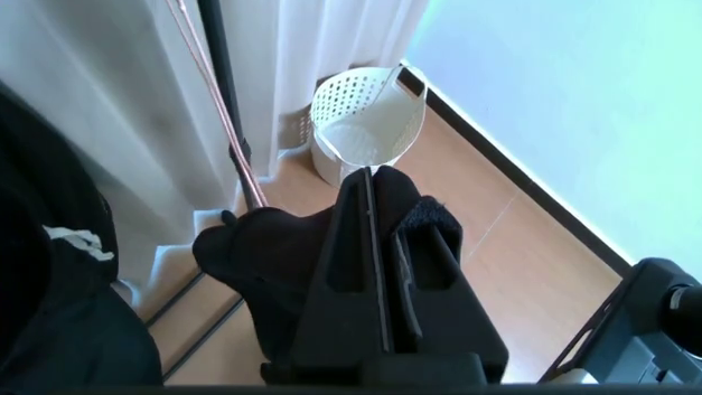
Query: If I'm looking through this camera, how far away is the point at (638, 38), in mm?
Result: 1020 millimetres
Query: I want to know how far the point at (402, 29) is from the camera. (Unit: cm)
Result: 138.3 centimetres
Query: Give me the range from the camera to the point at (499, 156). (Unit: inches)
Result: 63.7 inches
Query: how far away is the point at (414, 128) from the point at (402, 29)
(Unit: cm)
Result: 39.1 centimetres
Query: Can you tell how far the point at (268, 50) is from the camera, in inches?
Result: 32.7 inches
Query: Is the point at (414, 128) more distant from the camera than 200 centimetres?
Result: no
